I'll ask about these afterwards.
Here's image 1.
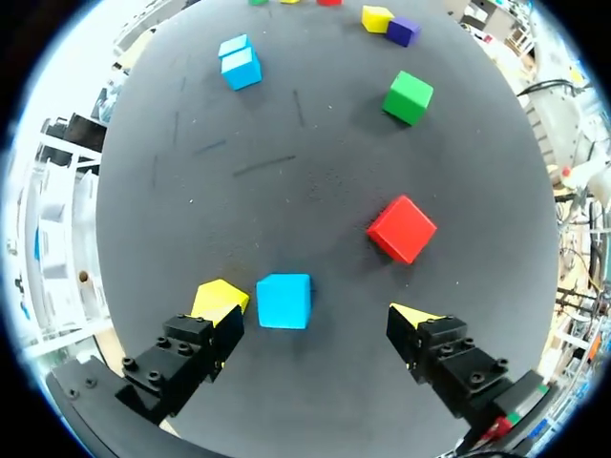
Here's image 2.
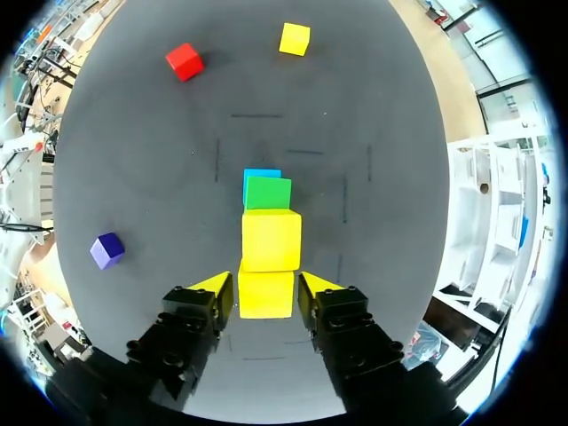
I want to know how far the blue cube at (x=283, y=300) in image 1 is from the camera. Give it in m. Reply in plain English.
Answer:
From where the picture was taken, the blue cube at (x=283, y=300) in image 1 is about 0.114 m away.
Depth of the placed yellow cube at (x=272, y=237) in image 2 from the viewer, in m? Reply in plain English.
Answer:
The picture puts the placed yellow cube at (x=272, y=237) in image 2 at a depth of 0.089 m.
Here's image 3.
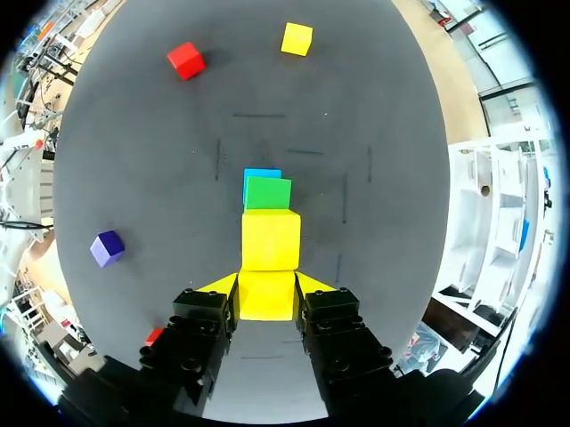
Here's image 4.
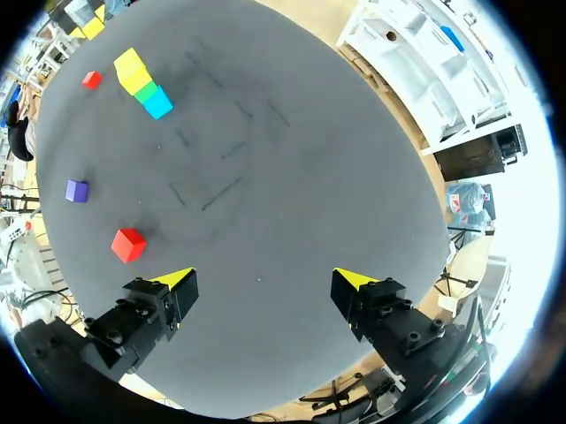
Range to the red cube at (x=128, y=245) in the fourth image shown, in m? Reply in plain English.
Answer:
Along the camera's viewing axis, the red cube at (x=128, y=245) in the fourth image shown is 0.165 m out.
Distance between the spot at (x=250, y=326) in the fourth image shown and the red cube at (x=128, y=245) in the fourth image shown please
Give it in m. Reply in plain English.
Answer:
The real-world distance between the spot at (x=250, y=326) in the fourth image shown and the red cube at (x=128, y=245) in the fourth image shown is approximately 0.182 m.
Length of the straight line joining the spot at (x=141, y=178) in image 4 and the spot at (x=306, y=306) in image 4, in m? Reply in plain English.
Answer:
The vector from the spot at (x=141, y=178) in image 4 to the spot at (x=306, y=306) in image 4 has a length of 0.271 m.
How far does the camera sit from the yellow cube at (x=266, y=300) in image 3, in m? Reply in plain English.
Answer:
The picture puts the yellow cube at (x=266, y=300) in image 3 at a depth of 0.092 m.
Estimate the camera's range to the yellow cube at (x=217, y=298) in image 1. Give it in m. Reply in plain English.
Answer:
The yellow cube at (x=217, y=298) in image 1 sits 0.120 m from the camera.
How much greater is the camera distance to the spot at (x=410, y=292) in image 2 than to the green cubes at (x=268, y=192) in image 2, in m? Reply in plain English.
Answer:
Taking the green cubes at (x=268, y=192) in image 2 as the reference, the spot at (x=410, y=292) in image 2 is farther away by 0.080 m.
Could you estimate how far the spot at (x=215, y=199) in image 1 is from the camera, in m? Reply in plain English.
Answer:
From the lens, the spot at (x=215, y=199) in image 1 is about 0.150 m away.
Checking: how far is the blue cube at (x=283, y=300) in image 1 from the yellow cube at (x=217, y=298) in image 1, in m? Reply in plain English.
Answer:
The Euclidean distance from the blue cube at (x=283, y=300) in image 1 to the yellow cube at (x=217, y=298) in image 1 measures 0.047 m.
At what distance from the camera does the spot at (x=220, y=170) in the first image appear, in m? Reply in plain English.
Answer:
The picture puts the spot at (x=220, y=170) in the first image at a depth of 0.150 m.
